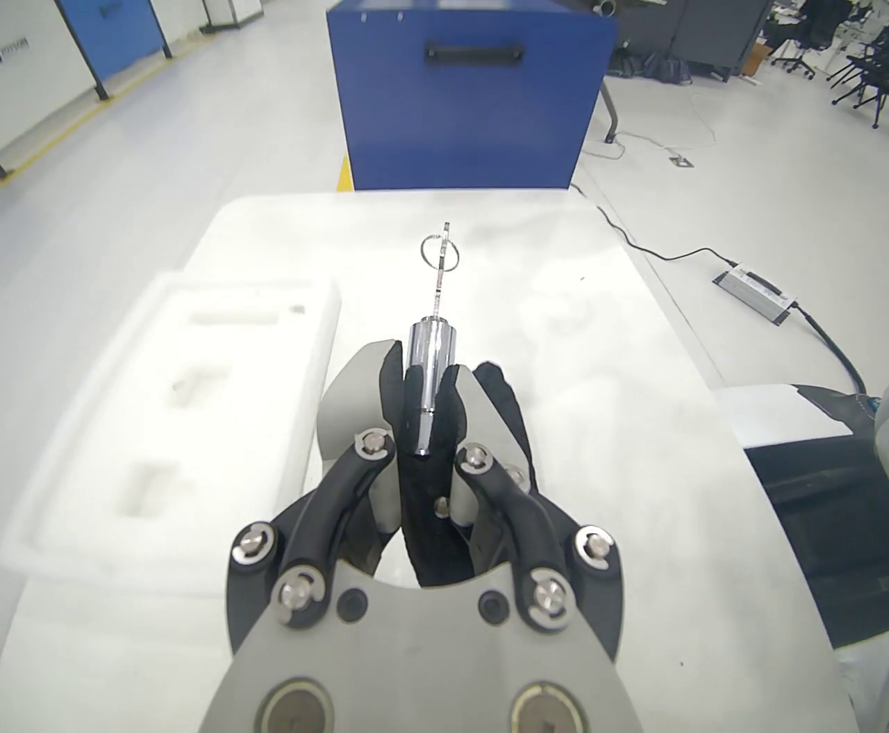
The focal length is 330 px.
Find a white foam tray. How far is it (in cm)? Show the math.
Pixel: (186, 434)
Edges: (113, 587), (271, 282)
Size in pixels = √((271 − 113)² + (587 − 282)²) = 343 px
True size ≈ 28.8 cm
Depth = focal length × true size / size in pixels = 330 × 28.8 / 343 = 27.7 cm
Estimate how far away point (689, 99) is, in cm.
265.7
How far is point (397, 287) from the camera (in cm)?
41.1
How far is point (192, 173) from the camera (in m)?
1.835
